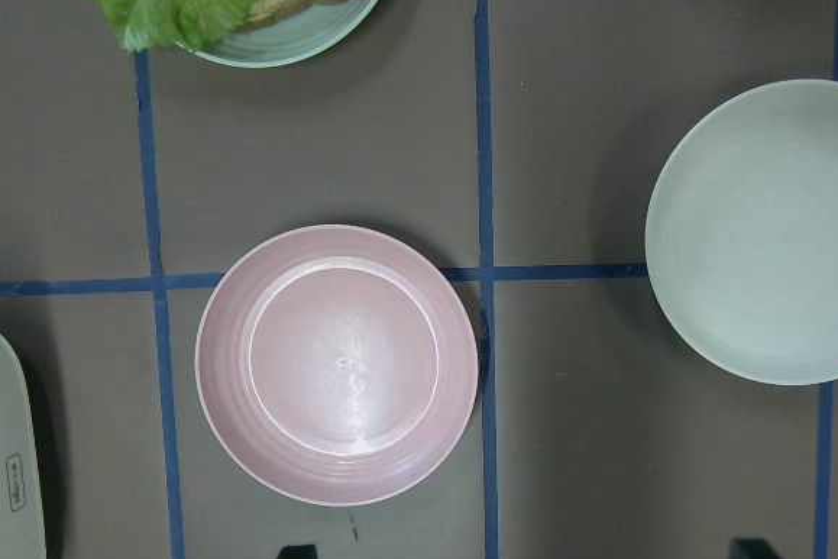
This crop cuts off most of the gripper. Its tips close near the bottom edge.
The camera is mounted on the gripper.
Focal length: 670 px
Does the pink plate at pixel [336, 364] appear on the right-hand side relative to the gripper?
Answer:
No.
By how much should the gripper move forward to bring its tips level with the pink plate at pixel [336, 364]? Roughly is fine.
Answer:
Ignoring sideways offset, the pink plate at pixel [336, 364] is ahead of the fingertips along the gripper's axis by 13 in.
